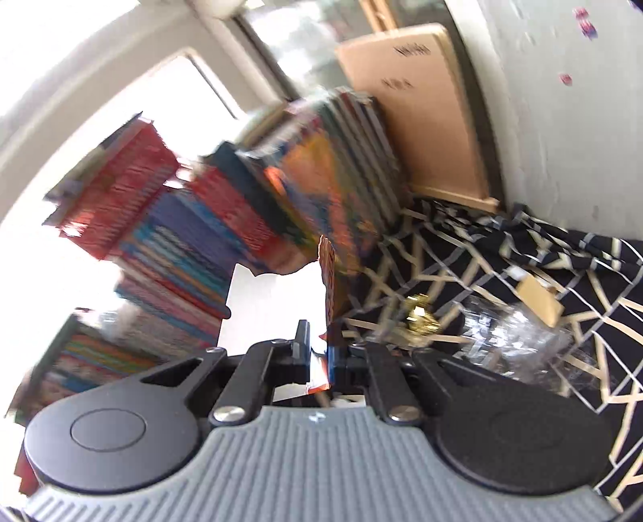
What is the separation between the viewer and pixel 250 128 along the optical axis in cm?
38.4

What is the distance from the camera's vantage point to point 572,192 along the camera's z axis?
277mm

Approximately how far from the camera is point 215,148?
354 mm

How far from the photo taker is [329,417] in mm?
57

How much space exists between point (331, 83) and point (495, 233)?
384 millimetres

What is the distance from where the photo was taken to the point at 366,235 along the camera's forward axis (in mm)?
465

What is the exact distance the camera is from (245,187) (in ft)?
1.275

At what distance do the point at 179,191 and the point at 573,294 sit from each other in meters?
0.537

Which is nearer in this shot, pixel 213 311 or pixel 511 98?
pixel 511 98

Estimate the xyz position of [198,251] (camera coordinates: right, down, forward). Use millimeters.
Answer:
(-164, -7, 382)

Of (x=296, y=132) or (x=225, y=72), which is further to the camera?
(x=225, y=72)

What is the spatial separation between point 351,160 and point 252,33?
1.085ft

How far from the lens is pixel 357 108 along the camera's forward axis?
402mm

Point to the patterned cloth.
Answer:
(603, 393)

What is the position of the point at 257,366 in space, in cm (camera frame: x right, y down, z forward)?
(-1.7, 3.0, 7.7)

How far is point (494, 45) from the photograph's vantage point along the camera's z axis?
22.5cm

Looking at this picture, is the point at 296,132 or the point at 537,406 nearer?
the point at 537,406

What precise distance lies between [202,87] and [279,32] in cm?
19.7
